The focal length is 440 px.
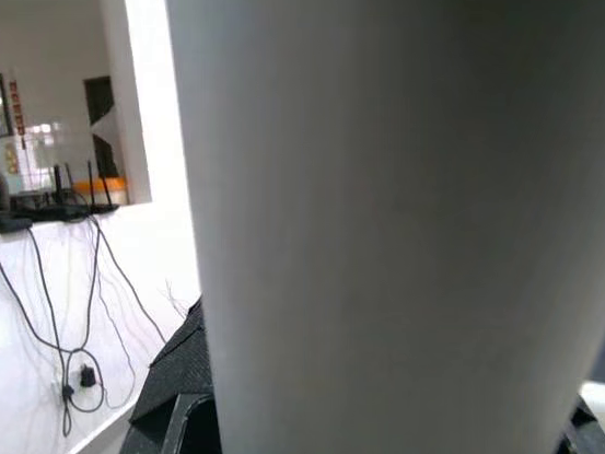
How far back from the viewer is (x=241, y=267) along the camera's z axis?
0.173ft

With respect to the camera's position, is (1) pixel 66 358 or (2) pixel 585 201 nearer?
(2) pixel 585 201

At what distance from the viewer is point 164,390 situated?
71mm

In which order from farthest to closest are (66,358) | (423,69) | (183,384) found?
(66,358)
(183,384)
(423,69)

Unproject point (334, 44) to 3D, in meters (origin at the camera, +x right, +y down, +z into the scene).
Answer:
(0.003, -0.018, 0.043)

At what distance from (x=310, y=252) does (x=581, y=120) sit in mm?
31

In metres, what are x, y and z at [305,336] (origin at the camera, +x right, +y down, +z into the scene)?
(0.000, 0.013, 0.054)

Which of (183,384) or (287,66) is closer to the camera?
(287,66)

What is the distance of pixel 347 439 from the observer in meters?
0.059

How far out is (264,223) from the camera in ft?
0.164

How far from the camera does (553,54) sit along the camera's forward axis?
1.67 inches

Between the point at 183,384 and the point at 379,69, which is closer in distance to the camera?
the point at 379,69

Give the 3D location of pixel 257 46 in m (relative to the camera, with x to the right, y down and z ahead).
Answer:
(-0.005, -0.018, 0.044)

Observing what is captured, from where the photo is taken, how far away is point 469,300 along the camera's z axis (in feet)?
0.164

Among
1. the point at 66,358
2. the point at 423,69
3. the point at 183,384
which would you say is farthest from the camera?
the point at 66,358

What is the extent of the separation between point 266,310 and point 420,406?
0.023 m

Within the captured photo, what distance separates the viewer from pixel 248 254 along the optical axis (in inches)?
2.04

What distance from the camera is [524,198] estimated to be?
0.046 metres

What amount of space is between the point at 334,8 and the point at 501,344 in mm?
41

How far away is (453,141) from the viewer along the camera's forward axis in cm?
4.5

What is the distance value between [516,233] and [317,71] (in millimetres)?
27
